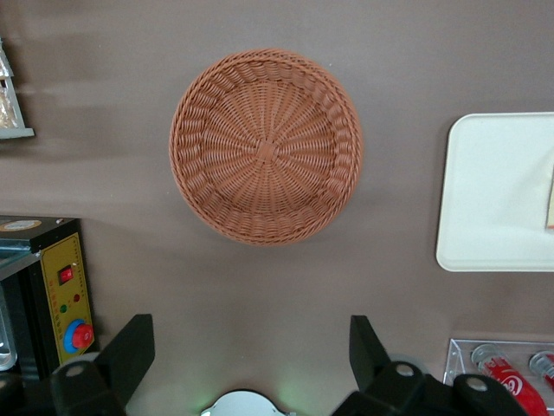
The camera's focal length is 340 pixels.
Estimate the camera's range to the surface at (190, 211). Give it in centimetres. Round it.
Maybe 60 centimetres.
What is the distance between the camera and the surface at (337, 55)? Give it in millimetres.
I'd say 513 millimetres.
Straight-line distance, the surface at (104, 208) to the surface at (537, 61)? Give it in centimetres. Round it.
approx 74 centimetres
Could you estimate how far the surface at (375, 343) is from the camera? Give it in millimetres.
Somewhere near 121 millimetres.
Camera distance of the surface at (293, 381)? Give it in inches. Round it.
That's 27 inches.
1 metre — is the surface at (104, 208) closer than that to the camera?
yep
